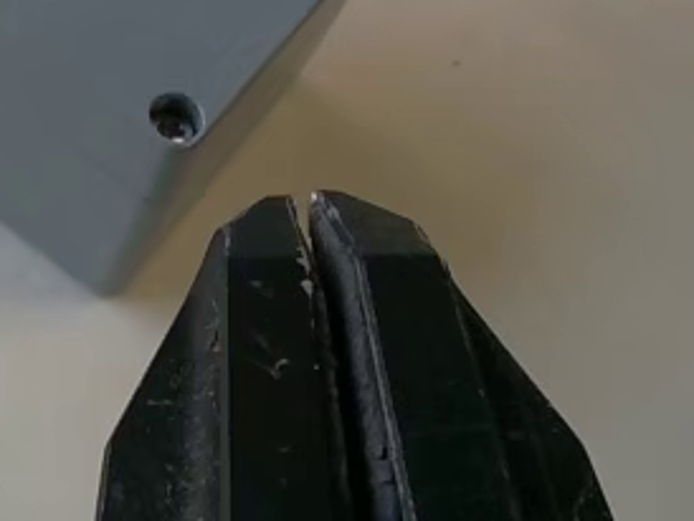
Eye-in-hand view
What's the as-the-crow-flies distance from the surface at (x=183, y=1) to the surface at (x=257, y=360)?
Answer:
90 mm.
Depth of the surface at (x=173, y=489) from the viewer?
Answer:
64 mm.
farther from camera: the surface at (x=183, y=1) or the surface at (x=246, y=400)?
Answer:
The surface at (x=183, y=1).
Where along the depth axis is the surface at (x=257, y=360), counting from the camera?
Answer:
68 mm.
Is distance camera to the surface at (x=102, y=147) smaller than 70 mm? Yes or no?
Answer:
No.
